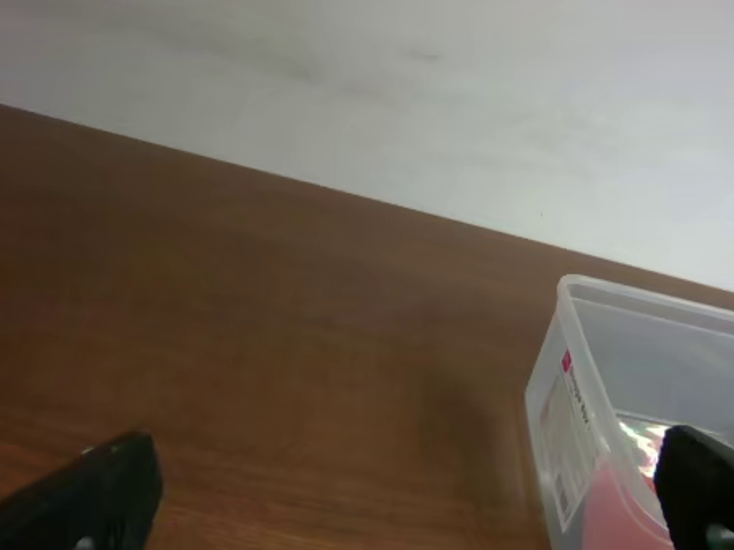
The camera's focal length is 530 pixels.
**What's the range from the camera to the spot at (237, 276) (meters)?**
0.437 m

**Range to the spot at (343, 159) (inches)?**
24.1 in

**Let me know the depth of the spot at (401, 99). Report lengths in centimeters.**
56.9 cm

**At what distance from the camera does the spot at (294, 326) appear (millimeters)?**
398 mm

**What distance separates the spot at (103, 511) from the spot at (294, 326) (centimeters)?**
31.6 cm

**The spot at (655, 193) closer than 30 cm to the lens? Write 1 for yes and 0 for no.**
0

